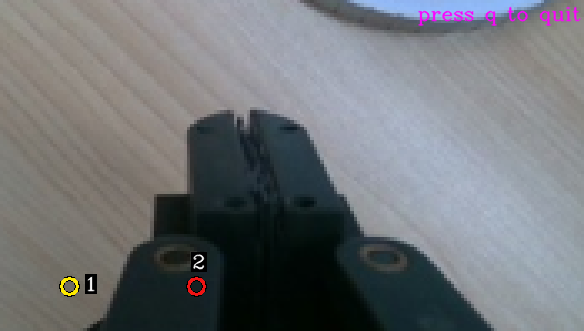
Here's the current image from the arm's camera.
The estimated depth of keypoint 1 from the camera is 21.2 cm.
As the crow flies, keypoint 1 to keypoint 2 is 16.4 cm.
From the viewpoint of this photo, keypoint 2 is 6.7 cm away.
